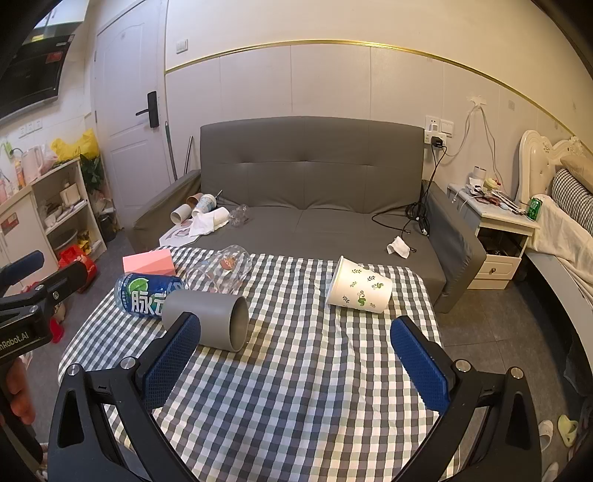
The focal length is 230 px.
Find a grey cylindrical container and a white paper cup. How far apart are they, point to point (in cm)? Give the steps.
Grey cylindrical container: pixel (223, 315), depth: about 23.9 cm
White paper cup: pixel (357, 287), depth: about 29.0 cm
Difference in the image plane: about 16.3 cm
Depth difference = 29.0 - 23.9 = 5.1 cm
Straight-line distance = sqrt(difference in the image plane^2 + depth difference^2) = sqrt(16.3^2 + 5.1^2) = 17.1 cm
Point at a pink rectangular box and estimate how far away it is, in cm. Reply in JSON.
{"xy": [157, 261], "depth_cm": 35.6}
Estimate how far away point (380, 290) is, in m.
0.290
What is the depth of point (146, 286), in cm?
27.6
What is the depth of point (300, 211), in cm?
108.0
